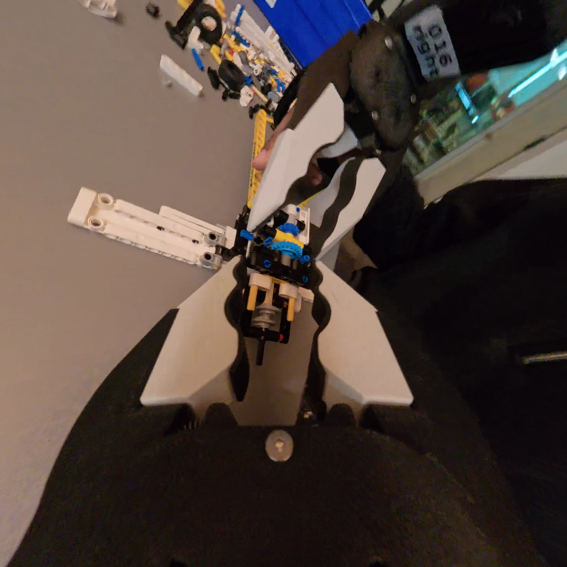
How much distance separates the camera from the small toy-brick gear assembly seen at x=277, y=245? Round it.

approximately 15cm

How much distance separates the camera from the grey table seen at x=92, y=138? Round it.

approximately 16cm

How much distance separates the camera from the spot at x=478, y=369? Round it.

approximately 22cm

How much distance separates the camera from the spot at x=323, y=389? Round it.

approximately 7cm

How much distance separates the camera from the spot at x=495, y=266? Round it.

approximately 25cm

